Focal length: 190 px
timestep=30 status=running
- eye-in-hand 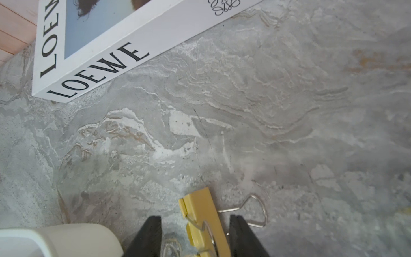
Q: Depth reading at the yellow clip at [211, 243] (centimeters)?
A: 13.0 centimetres
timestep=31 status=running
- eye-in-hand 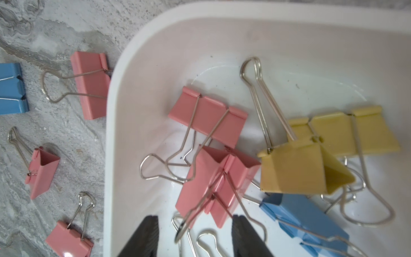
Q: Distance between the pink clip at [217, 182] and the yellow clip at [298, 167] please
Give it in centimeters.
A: 4.9 centimetres
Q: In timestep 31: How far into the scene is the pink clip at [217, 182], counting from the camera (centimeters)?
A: 12.8 centimetres
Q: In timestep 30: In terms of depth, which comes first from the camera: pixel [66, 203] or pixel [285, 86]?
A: Pixel [285, 86]
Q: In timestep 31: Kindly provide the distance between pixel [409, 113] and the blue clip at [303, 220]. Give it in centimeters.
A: 8.6 centimetres
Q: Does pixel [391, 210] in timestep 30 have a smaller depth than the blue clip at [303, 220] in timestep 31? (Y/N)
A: Y
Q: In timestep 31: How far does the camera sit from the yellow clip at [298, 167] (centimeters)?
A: 10.7 centimetres
